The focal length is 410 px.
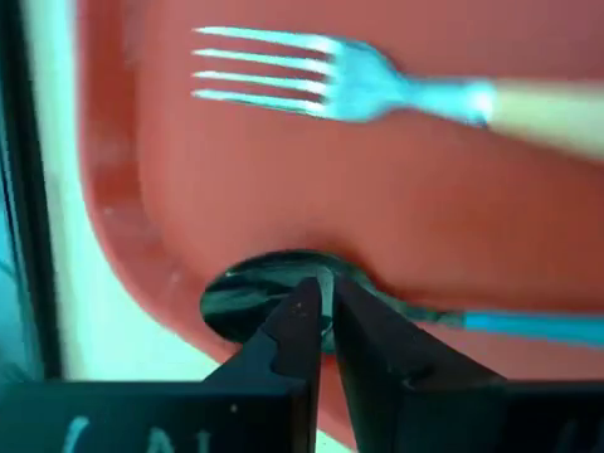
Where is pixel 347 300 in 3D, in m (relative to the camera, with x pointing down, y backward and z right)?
(0.016, -0.091, 0.010)

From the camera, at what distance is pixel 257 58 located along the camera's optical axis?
5.73 inches

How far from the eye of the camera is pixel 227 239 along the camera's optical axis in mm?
177

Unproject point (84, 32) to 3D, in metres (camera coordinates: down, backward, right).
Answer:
(-0.079, -0.163, -0.089)

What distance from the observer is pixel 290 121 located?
0.146 meters

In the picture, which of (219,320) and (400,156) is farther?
(219,320)

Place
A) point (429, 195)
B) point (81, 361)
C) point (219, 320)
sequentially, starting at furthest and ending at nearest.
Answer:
point (81, 361) → point (219, 320) → point (429, 195)

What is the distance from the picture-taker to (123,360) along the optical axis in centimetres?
25.9

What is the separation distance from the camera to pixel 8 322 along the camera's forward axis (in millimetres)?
294

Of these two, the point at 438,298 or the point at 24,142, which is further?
the point at 24,142

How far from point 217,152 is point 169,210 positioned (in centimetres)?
4.4

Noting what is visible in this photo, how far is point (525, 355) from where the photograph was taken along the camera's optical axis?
12.1cm

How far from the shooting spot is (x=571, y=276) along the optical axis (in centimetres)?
11.1

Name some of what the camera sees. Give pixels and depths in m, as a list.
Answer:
- small spoon (259, 292): 0.145 m
- small fork (388, 87): 0.120 m

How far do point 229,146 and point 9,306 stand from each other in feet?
0.793

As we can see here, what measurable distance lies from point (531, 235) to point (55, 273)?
0.959 ft

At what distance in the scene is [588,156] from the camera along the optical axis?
0.102 m
